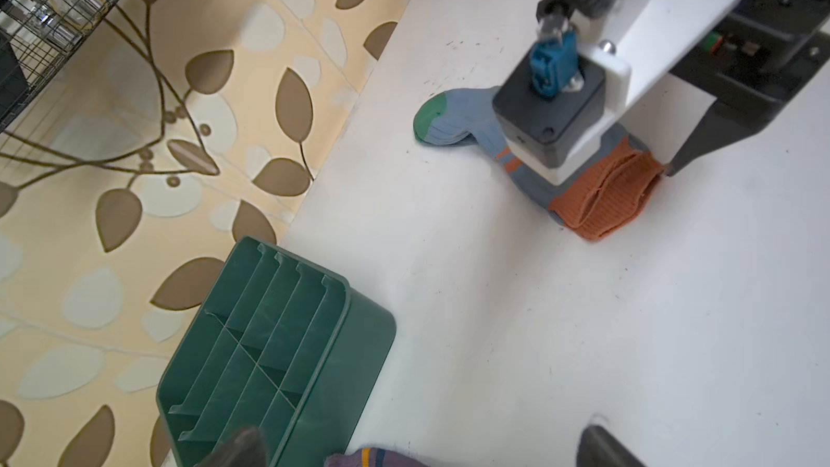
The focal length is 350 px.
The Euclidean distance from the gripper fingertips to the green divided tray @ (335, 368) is 9 inches.
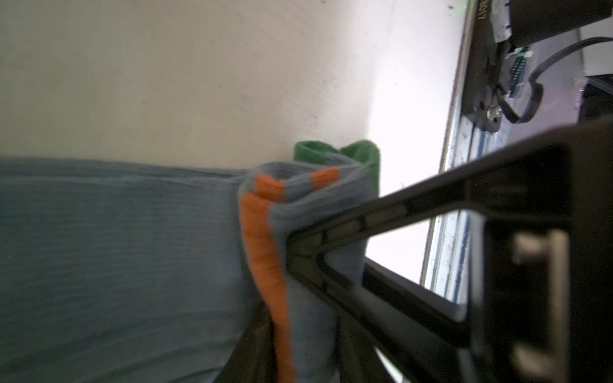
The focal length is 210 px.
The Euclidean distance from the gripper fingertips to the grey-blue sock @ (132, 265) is 3 inches.
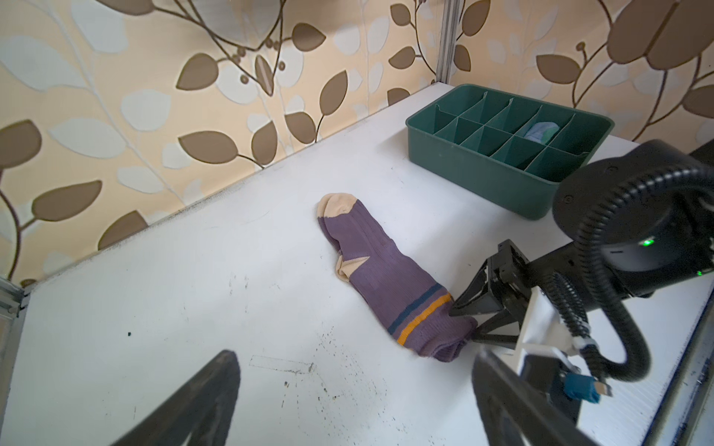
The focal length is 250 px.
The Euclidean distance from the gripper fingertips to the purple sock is 12 inches.
